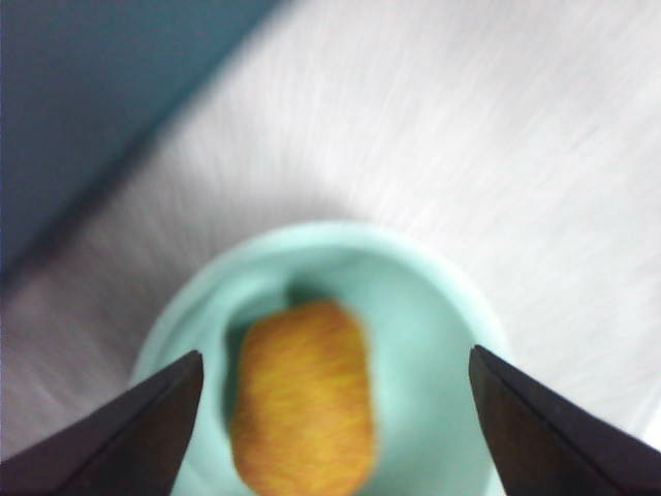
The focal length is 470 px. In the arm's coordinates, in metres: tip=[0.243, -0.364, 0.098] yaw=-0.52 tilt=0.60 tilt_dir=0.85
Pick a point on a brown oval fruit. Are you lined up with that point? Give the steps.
Brown oval fruit: pixel (306, 398)
Where the gripper would land if it went straight down: (327, 360)
Error right in the image ≈ -0.007 m
Error up in the image ≈ -0.011 m
Image right, in the arm's axes = (cos(yaw), sin(yaw)) = (cos(-0.52), sin(-0.52)) = (0.868, -0.497)
Image up, in the arm's axes = (-sin(yaw), cos(yaw)) = (0.497, 0.868)
Move = error right × image right + error up × image up = -0.007 × (0.868, -0.497) + (-0.011) × (0.497, 0.868) = (-0.012, -0.006) m
New position = tip + move = (0.243, -0.364) + (-0.012, -0.006) = (0.231, -0.370) m
Distance to move = √((-0.012)² + (-0.006)²) = 0.013 m
Lined up (within 0.02 m)? 0.013 < 0.02, so yes
